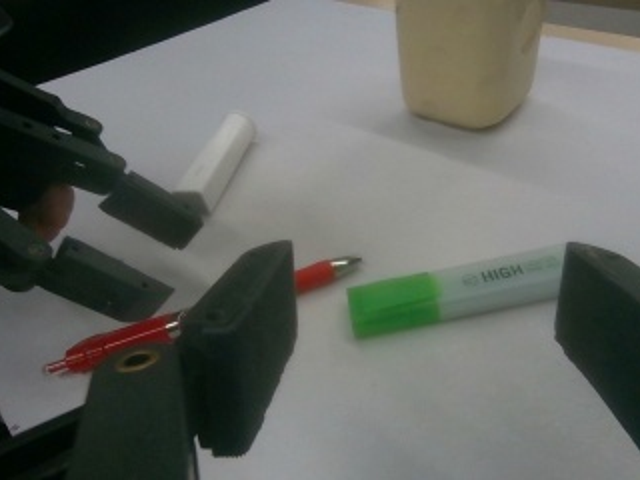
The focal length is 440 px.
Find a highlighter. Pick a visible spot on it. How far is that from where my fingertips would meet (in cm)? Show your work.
Where the fingertips would meet: at (421, 265), depth ~ 11.2 cm
Highlighter: at (431, 297), depth ~ 19.3 cm
Ahead = object depth - fingertip depth = 19.3 - 11.2 = 8.1 cm
Right of the fingertips ~ 1.0 cm
Down from the fingertips ~ 1.9 cm
Straight-line distance = sqrt(ahead**2 + right**2 + down**2) = sqrt(8.1**2 + 1.0**2 + 1.9**2) = 8.4 cm
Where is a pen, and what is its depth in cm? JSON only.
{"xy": [157, 329], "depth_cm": 20.1}
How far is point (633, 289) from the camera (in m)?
0.076
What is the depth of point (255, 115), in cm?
36.7
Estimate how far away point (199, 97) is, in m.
0.402
